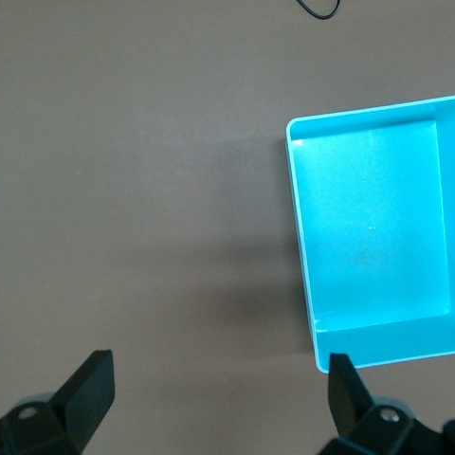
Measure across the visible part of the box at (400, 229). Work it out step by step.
Real size ~ 32.3 cm
Edge pixels: (385, 107), (417, 359)
Size in pixels = sqrt((417 - 385)**2 + (359 - 107)**2) = 254 px
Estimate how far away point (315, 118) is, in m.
0.43
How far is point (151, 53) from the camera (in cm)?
51.7
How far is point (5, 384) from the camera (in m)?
0.57
